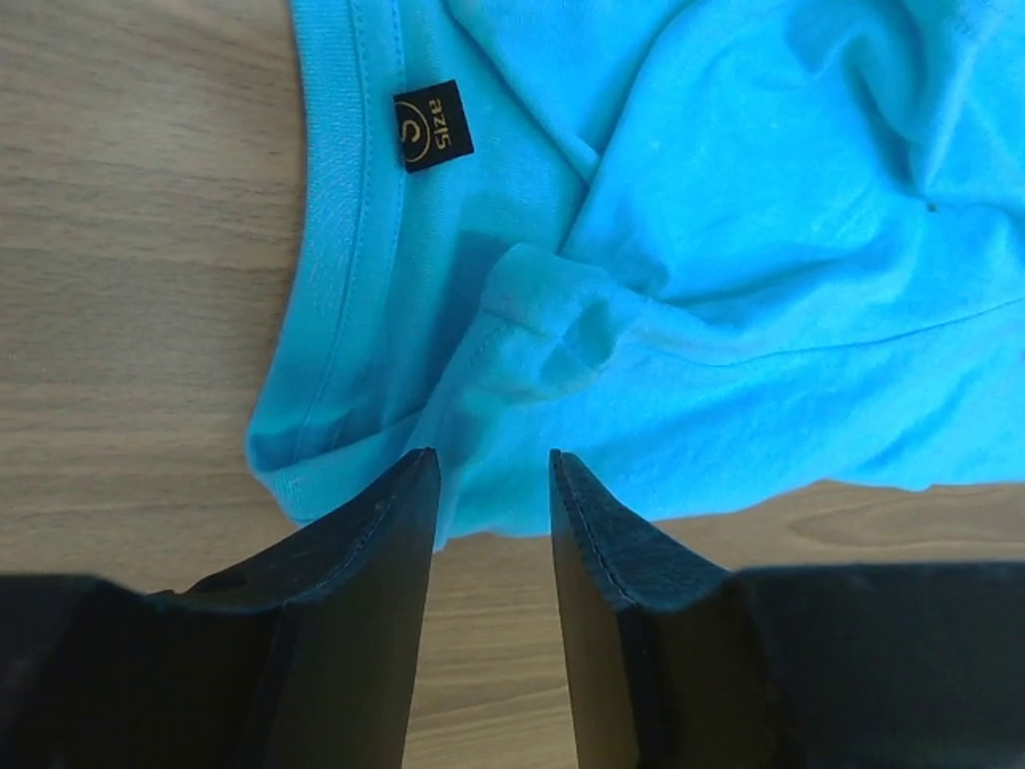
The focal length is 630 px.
With the gripper opened to 3.5 centimetres, will the small black cloth label fit between the fingers? (yes/no) yes
the depth at the small black cloth label? 14.1 centimetres
